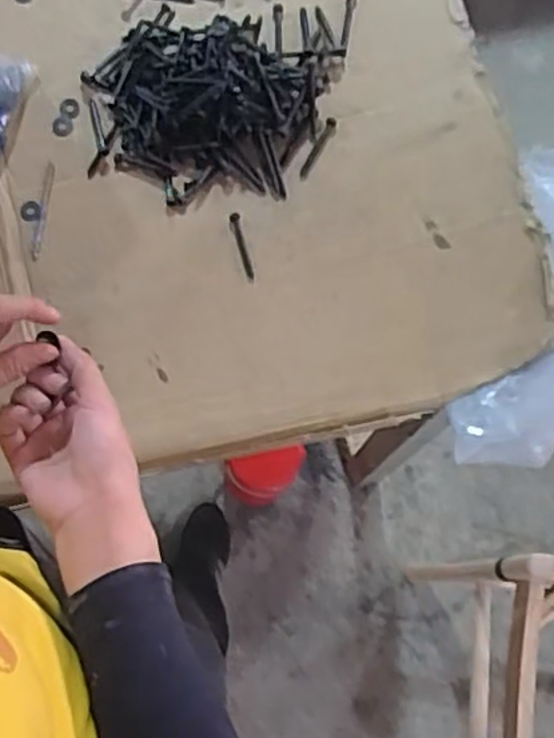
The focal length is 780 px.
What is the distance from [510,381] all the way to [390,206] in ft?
0.62

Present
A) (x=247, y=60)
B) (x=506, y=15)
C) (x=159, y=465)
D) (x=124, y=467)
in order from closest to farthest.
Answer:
(x=124, y=467), (x=159, y=465), (x=247, y=60), (x=506, y=15)

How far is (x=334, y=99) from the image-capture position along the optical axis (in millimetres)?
766

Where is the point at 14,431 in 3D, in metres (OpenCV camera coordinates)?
(-0.173, 0.042, 0.496)

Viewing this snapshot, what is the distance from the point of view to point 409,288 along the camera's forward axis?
2.322ft

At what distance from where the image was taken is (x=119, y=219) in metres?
0.72

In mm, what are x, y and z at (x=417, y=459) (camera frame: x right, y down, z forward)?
(253, 171, 1473)

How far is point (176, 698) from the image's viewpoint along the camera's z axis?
0.38 metres

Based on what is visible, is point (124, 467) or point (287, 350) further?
point (287, 350)

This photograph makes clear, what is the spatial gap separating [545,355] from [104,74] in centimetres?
47.2

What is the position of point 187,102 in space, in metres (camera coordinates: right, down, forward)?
(-0.083, -0.238, 0.718)

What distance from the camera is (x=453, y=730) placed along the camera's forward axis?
1.34m

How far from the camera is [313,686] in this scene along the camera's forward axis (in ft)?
4.45

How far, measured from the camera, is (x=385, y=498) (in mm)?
1461

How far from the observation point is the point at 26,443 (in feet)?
1.65

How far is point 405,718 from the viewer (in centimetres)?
134.3

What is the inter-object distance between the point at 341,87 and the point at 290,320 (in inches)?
9.31

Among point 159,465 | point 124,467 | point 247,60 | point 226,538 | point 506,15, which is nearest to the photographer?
point 124,467

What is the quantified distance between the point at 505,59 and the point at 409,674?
1263mm

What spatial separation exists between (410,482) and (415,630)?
0.26m

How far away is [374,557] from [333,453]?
0.20 meters

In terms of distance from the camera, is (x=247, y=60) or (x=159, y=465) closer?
(x=159, y=465)

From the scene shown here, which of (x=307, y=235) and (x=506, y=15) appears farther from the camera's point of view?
(x=506, y=15)
